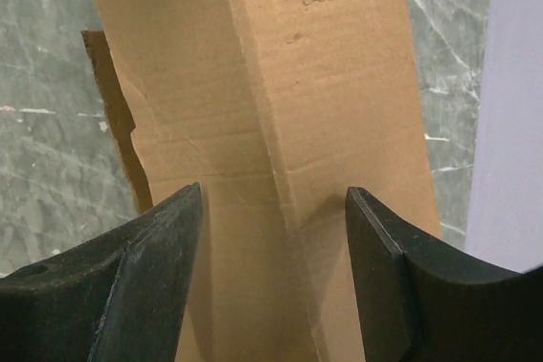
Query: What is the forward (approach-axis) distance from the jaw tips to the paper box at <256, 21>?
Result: ~3.1 centimetres
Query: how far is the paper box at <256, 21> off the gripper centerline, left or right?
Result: left 0.5 centimetres
